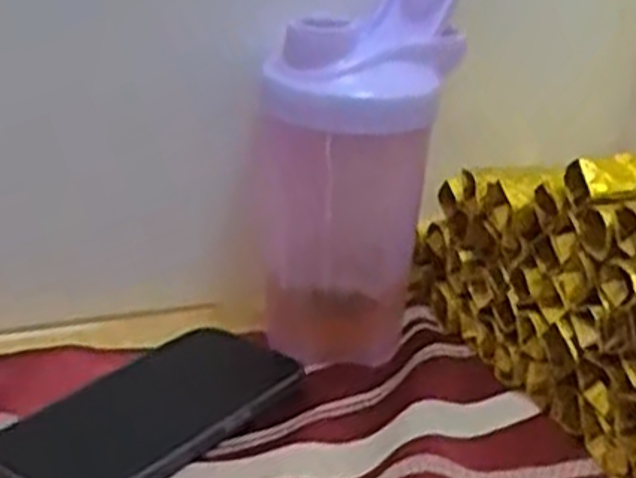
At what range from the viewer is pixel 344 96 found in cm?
47.7

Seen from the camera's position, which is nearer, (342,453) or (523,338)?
(342,453)

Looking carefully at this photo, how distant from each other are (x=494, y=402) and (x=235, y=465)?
0.444 feet

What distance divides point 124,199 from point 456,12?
0.191m

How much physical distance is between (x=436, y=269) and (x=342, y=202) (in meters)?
0.133

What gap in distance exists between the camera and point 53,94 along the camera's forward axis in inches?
15.13

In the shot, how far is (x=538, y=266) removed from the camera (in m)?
0.507

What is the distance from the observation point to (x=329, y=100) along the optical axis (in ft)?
1.553

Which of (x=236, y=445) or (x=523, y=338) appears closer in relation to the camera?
(x=236, y=445)

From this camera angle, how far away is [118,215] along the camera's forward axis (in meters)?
0.545

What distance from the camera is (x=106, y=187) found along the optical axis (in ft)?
1.677

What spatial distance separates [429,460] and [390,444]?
0.025 meters

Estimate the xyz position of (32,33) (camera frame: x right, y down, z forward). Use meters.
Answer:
(-0.082, -0.059, 0.309)

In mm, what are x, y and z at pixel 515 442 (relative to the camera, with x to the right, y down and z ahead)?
(93, 96, 478)

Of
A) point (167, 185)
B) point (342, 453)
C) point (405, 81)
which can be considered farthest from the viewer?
point (167, 185)

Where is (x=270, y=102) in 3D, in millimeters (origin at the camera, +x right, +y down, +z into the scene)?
(-22, -65, 501)

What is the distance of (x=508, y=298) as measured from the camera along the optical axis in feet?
1.717

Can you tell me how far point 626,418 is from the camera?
1.464 feet

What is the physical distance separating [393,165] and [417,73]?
4.6cm

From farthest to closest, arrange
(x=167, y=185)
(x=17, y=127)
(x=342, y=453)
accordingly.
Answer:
(x=167, y=185) > (x=342, y=453) > (x=17, y=127)

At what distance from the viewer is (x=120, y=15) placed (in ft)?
1.101

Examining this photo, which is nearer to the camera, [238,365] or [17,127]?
[17,127]

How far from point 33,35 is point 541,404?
31.4 centimetres
